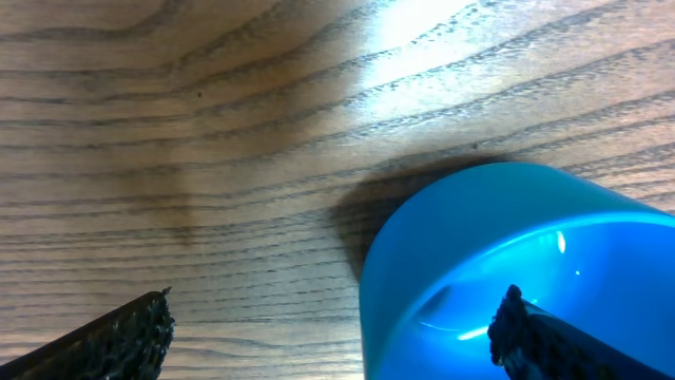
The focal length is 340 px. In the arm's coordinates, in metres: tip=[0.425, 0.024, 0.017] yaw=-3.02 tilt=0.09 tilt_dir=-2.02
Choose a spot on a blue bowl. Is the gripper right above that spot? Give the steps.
Blue bowl: pixel (512, 223)
Going straight down, the gripper lands at: (333, 264)
Offset right in the picture ≈ 0.033 m
Offset up in the picture ≈ 0.036 m
Picture right, in the arm's axes = (cos(yaw), sin(yaw)) = (cos(-3.02), sin(-3.02)) = (-0.993, -0.121)
Picture up, in the arm's axes = (-sin(yaw), cos(yaw)) = (0.121, -0.993)
Move = offset right × picture right + offset up × picture up = 0.033 × (-0.993, -0.121) + 0.036 × (0.121, -0.993) = (-0.028, -0.040) m
Target = tip + move = (0.425, 0.024) + (-0.028, -0.040) = (0.397, -0.016) m
Length of the move = √((-0.028)² + (-0.040)²) = 0.049 m
Lined up (within 0.02 m)? 0.049 ≥ 0.02, so no
